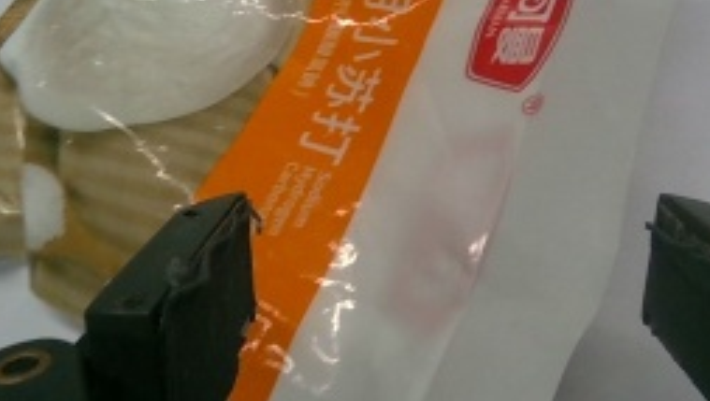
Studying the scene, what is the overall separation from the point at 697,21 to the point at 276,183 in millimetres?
126

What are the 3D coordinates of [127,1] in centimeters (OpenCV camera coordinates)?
(-6.5, -5.7, 17.8)

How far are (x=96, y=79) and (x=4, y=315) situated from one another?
2.90 inches

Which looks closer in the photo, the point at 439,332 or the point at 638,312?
the point at 439,332

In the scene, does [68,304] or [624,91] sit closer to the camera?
[624,91]

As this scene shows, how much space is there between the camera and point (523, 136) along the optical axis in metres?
0.12

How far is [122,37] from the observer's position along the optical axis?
17.3 centimetres

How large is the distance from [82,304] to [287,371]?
0.196 feet

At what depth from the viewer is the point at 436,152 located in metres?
0.14

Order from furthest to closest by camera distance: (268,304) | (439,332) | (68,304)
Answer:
1. (68,304)
2. (268,304)
3. (439,332)

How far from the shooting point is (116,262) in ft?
0.49

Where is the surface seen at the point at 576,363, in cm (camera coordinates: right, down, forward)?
(5.1, 3.7, 13.6)

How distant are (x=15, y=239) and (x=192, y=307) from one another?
126 millimetres

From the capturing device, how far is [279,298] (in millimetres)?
133

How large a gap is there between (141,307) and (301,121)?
9.2 cm

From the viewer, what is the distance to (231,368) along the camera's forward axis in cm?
8.8

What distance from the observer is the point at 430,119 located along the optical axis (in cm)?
14.1

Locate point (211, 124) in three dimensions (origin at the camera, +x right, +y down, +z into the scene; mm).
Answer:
(-36, -19, 158)

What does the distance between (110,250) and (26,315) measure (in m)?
0.05

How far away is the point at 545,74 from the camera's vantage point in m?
0.13

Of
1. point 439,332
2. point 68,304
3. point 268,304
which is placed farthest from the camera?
point 68,304

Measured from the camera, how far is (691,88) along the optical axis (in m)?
0.16
